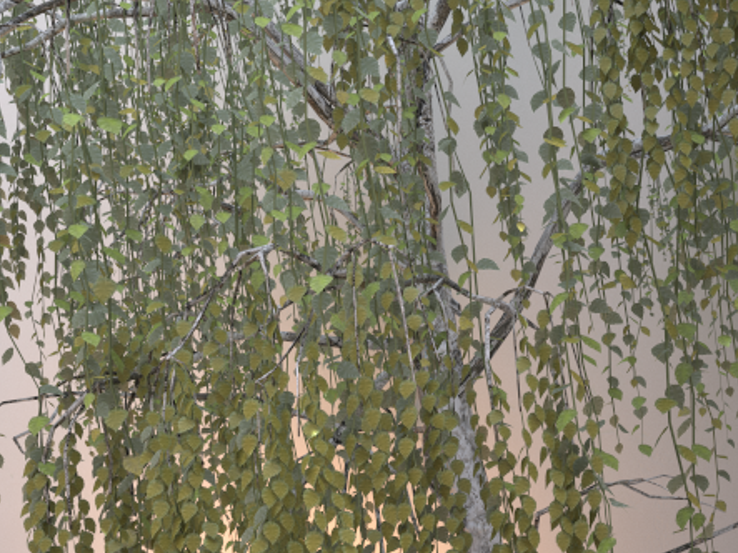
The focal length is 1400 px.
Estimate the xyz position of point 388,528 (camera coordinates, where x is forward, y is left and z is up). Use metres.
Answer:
(1.51, -0.02, -0.27)

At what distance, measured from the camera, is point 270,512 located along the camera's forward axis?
1469 millimetres

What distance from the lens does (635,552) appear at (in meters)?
2.99

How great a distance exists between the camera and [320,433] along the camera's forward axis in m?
1.52

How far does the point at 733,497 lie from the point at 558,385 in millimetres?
1352

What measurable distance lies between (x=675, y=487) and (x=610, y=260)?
124cm

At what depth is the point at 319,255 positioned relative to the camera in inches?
60.0

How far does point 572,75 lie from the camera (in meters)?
3.12

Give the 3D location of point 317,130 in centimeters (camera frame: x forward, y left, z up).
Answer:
(154, 6, 15)

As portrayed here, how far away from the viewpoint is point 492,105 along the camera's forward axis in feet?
6.04

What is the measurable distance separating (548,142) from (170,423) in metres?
0.56

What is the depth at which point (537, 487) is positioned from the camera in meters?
3.13

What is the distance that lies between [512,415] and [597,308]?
1.51 metres

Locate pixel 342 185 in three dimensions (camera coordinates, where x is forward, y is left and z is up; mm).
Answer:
(3458, 67, 213)

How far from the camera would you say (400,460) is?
1.51m

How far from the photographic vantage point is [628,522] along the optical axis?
118 inches

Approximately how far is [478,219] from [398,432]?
1.76m

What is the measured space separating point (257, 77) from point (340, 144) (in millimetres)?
388
